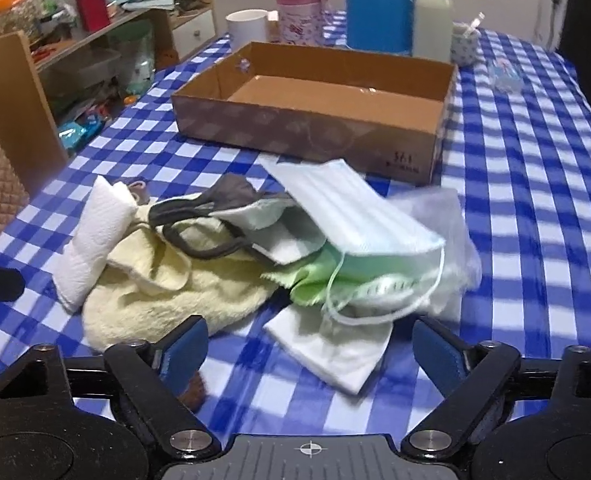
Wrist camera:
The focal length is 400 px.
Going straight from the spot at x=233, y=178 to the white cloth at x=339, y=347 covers 6.7 inches.
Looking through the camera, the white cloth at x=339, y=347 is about 11.3 inches away.
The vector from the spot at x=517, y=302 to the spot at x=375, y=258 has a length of 5.8 inches.
